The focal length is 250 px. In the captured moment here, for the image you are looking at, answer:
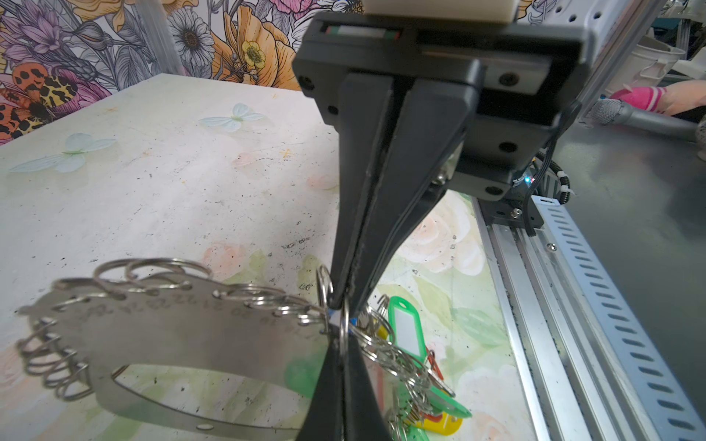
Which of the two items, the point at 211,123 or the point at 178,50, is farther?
the point at 178,50

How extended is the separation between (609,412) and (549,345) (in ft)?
0.159

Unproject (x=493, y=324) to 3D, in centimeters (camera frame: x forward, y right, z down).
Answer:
(22.9, 13.8, 9.7)

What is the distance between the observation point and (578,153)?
0.451 m

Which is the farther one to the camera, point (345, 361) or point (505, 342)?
point (505, 342)

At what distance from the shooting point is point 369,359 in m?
0.099

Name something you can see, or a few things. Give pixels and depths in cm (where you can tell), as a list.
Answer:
- tabletop (171, 171): 35.6 cm
- keyring (171, 336)

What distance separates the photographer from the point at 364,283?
0.085 metres

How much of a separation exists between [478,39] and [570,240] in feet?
1.099

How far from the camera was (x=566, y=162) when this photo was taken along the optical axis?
425 mm

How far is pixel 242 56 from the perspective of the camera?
644 millimetres

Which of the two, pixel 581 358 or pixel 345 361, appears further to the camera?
pixel 581 358

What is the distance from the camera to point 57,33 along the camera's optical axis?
1.487 feet

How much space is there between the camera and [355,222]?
85 mm

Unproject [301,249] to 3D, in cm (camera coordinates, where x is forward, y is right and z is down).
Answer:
(27.4, -4.7, 3.8)

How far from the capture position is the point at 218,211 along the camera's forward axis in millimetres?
307

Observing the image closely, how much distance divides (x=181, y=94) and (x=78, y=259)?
418 mm

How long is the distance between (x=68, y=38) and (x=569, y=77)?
2.505ft
